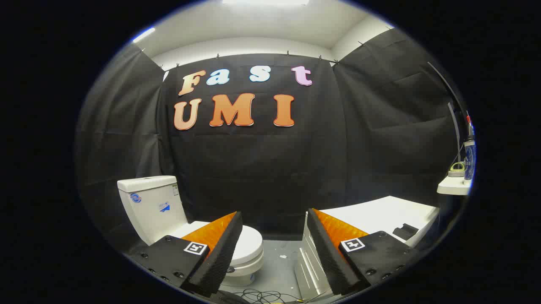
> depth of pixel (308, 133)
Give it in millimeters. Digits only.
1223
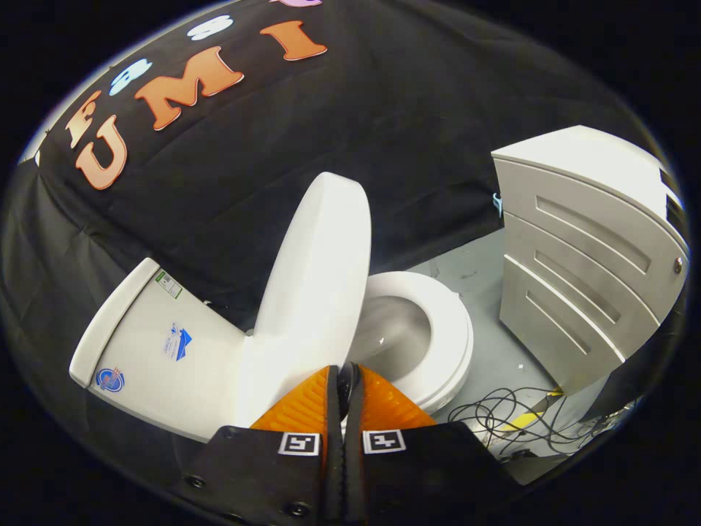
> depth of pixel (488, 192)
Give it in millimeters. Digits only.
1141
